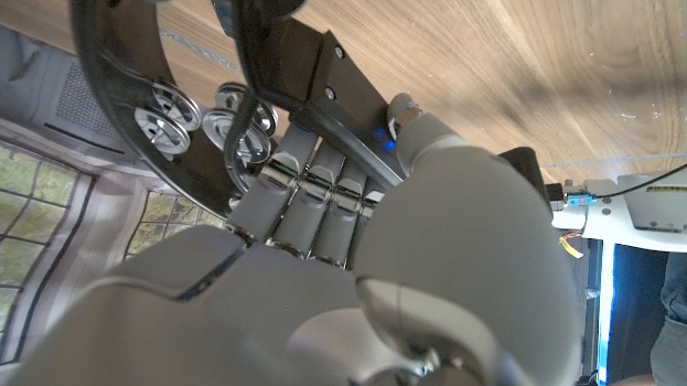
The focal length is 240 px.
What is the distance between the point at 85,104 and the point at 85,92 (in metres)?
0.023

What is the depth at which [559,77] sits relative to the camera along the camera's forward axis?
1.085ft

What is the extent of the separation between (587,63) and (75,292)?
0.855m

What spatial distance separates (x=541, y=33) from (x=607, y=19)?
51 millimetres

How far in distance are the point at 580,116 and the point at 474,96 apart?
178 millimetres

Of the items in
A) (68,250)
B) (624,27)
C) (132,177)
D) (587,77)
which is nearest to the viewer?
(624,27)

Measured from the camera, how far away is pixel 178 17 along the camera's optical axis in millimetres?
357

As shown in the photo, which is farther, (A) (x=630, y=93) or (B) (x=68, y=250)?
(B) (x=68, y=250)

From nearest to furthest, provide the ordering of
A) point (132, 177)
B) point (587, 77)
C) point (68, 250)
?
point (587, 77) → point (68, 250) → point (132, 177)

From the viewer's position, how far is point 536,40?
0.933 feet

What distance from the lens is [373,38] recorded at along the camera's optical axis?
0.326 metres

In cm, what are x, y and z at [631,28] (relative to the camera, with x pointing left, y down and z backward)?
(-29.4, -15.5, -25.3)

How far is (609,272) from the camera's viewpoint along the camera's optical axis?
1.941 meters

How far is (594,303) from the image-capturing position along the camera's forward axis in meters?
1.945

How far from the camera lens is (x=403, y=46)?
0.332m

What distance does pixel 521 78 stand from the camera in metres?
0.346

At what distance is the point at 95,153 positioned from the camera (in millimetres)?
529

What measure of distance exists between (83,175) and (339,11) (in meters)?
0.580

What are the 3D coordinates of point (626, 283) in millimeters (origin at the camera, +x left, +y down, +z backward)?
(-2274, 676, -1911)

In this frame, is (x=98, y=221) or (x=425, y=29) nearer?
(x=425, y=29)

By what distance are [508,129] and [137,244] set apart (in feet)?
2.571

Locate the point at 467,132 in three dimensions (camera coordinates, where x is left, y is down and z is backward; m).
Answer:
(-0.264, -0.118, -0.524)
